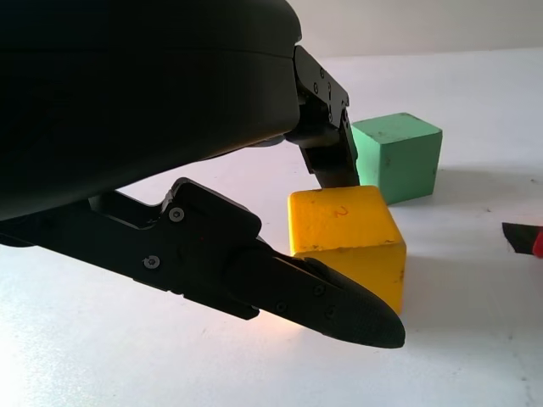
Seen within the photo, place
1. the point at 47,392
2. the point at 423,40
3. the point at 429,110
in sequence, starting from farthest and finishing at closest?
1. the point at 423,40
2. the point at 429,110
3. the point at 47,392

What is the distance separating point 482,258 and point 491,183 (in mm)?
82

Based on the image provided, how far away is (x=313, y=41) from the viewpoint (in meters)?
0.608

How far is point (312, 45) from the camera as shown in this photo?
61.3 centimetres

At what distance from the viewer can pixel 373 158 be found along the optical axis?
208 mm

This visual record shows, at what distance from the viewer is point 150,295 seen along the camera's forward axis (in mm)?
186

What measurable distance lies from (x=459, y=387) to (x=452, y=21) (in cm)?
57.4

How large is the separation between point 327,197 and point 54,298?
168 mm

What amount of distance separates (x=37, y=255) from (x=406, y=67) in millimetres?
524

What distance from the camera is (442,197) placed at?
230mm

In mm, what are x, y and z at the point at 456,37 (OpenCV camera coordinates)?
(301, -263, 533)

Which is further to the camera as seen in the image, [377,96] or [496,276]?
[377,96]

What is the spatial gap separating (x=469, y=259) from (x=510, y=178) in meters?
0.098

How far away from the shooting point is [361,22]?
1.857 ft

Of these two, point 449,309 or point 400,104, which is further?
point 400,104

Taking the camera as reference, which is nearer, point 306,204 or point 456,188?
point 306,204

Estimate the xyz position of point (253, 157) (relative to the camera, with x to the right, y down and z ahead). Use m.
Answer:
(-0.017, -0.042, 0.322)

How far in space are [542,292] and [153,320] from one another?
0.192 metres

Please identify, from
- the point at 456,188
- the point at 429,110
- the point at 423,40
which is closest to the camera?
the point at 456,188

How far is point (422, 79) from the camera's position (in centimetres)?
45.3

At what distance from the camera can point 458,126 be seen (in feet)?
1.049

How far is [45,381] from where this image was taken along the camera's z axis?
0.150 meters

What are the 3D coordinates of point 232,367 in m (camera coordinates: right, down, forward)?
(-0.017, 0.073, 0.145)
